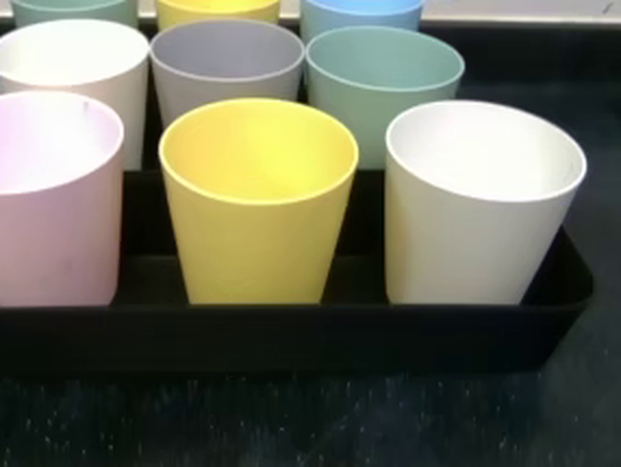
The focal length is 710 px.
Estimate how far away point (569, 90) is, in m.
0.56
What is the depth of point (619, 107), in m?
0.53
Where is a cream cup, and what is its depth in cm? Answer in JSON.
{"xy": [483, 198], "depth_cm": 25.6}
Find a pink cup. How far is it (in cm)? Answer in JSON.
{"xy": [22, 194], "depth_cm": 24.4}
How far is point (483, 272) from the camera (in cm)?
27.9
